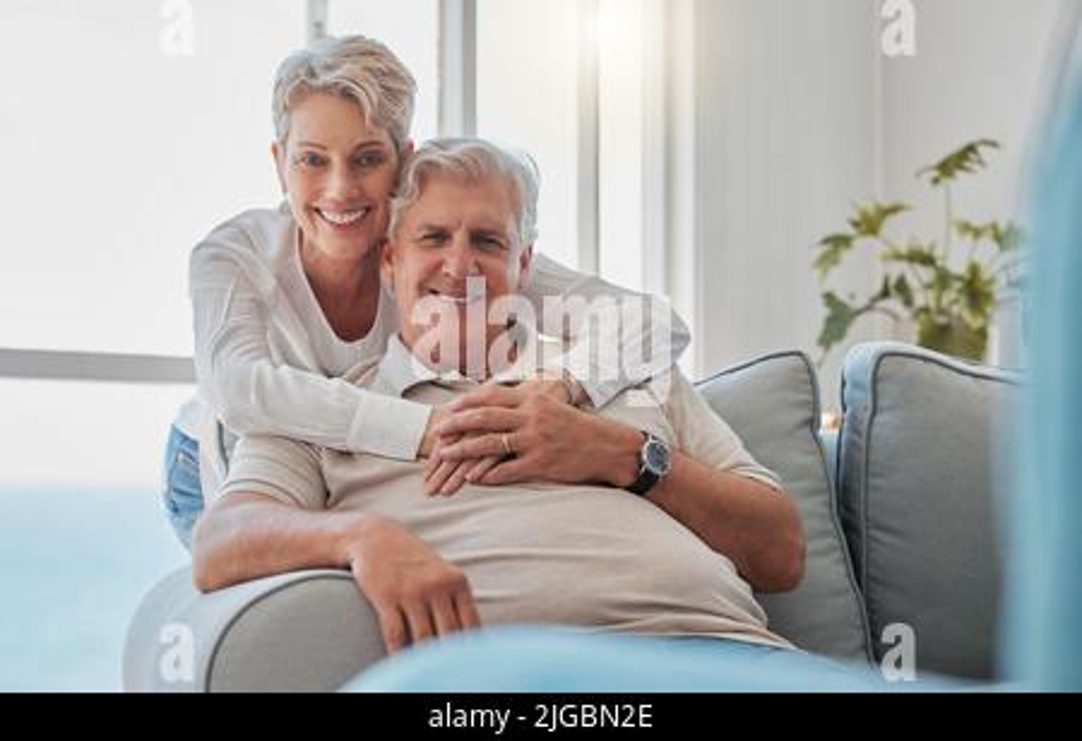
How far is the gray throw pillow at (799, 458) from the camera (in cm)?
281.5
